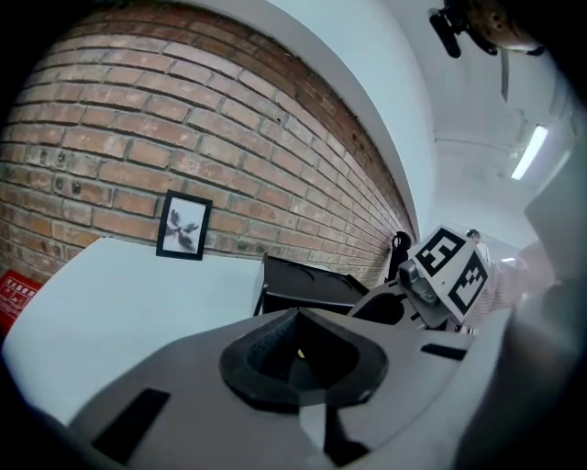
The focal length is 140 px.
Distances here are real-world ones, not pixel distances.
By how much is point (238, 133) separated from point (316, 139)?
0.275m

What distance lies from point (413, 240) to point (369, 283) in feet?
5.980

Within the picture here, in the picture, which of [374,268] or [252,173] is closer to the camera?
[252,173]

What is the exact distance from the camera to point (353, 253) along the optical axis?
82.6 centimetres

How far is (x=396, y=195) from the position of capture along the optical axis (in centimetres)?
100.1

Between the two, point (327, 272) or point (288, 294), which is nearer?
point (288, 294)

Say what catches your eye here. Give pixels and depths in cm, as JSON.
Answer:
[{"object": "box", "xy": [307, 289], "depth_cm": 22.5}]

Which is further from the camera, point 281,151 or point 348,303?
point 281,151

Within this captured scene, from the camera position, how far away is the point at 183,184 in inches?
10.50

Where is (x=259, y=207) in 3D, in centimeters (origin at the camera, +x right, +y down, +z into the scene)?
(-10.6, -8.7, 39.8)

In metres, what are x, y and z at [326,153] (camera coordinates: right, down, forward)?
(0.118, -0.315, 0.474)

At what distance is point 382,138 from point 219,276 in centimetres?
83.2

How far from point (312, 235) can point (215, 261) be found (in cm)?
36.7

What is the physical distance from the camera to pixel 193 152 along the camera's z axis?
0.837 ft

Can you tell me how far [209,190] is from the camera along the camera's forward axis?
30.7cm

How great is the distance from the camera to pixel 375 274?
1.256 meters

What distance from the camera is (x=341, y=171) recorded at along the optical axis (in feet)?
1.801

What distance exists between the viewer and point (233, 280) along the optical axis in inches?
12.16
